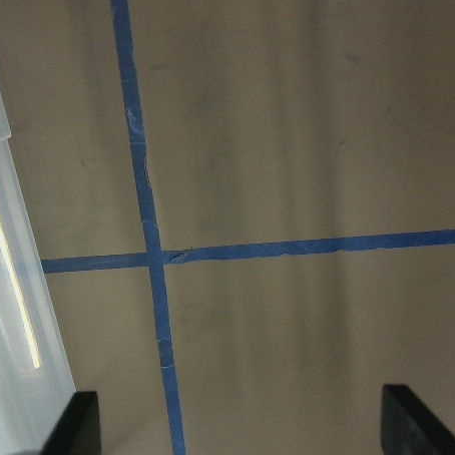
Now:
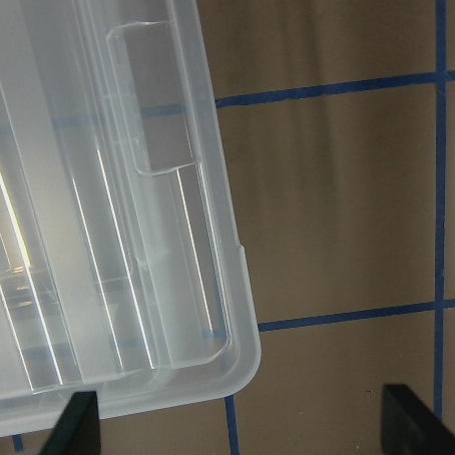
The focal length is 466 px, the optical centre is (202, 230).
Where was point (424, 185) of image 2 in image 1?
out of view
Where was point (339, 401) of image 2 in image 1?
out of view
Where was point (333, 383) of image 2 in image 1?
out of view
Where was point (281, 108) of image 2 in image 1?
[275, 266]
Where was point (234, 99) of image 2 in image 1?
[206, 252]
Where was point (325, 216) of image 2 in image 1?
[332, 404]
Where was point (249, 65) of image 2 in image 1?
[229, 207]
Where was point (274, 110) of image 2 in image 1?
[264, 268]
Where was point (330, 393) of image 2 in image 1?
out of view
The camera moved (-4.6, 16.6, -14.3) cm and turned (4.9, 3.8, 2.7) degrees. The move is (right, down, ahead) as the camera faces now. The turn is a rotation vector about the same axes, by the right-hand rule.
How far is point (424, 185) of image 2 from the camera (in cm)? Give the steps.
In image 1: out of view, so can't triangulate
Depth by eye ≈ 47.4 cm
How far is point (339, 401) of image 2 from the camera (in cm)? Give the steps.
In image 1: out of view, so can't triangulate
Depth by eye ≈ 53.2 cm
